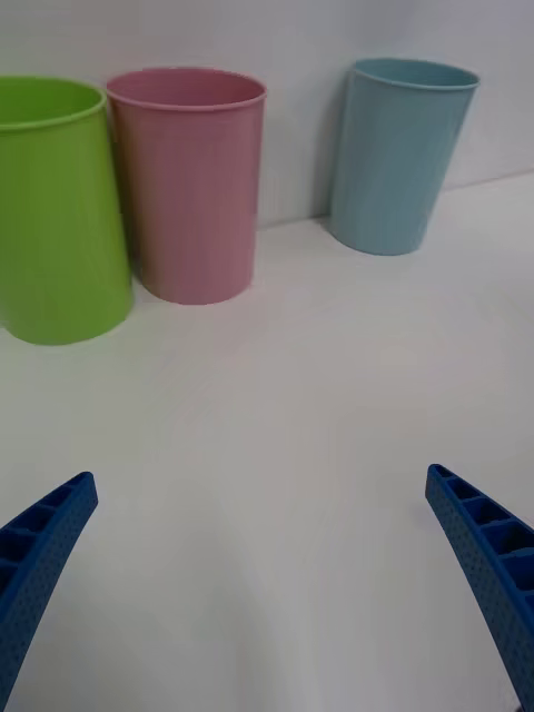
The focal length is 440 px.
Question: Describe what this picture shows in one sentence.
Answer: Three open-topped containers in green, pink and light blue stand on a white surface near a wall, with two dark blue gripper fingers in the foreground.

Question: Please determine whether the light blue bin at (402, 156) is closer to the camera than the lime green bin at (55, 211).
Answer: no

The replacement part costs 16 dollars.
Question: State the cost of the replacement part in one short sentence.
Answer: The replacement part costs 16 dollars.

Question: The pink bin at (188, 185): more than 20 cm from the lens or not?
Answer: yes

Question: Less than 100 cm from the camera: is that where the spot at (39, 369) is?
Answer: yes

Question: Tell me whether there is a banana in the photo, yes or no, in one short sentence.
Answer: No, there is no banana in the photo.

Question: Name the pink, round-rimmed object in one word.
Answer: Container

